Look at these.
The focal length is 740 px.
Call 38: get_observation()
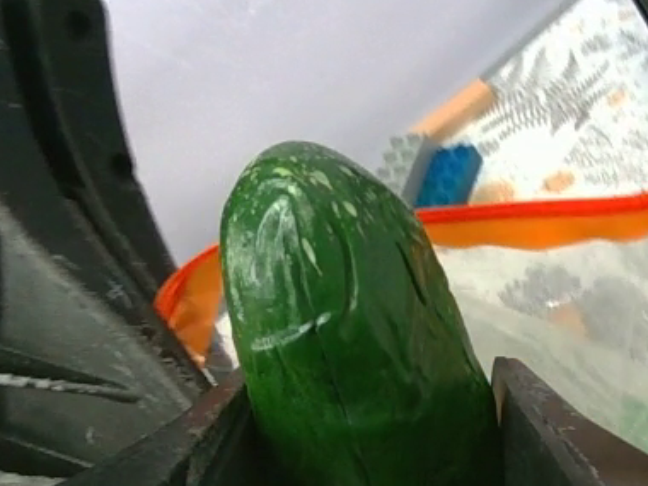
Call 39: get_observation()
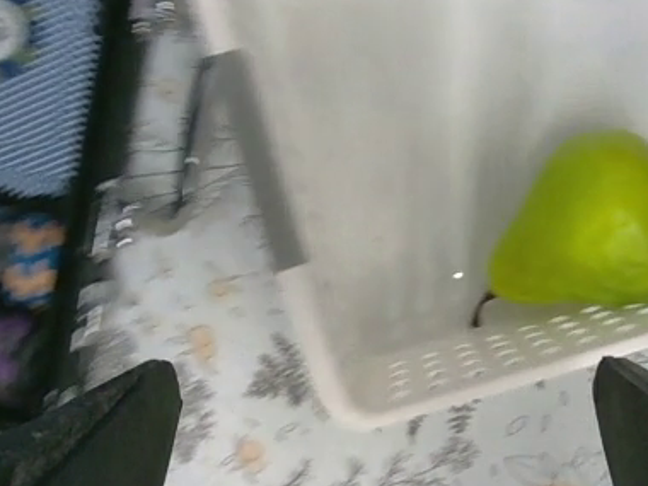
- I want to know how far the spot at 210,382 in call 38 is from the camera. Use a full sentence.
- Seen from the camera, the spot at 210,382 in call 38 lies at a depth of 15.0 cm.
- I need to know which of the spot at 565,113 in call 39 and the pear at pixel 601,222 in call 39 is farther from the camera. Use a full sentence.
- In terms of distance to the camera, between the spot at 565,113 in call 39 and the pear at pixel 601,222 in call 39 the larger belongs to the spot at 565,113 in call 39.
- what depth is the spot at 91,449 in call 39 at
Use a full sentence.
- From where the picture was taken, the spot at 91,449 in call 39 is about 11.0 cm away.
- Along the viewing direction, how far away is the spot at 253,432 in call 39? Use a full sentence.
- The camera is separated from the spot at 253,432 in call 39 by 35.3 cm.
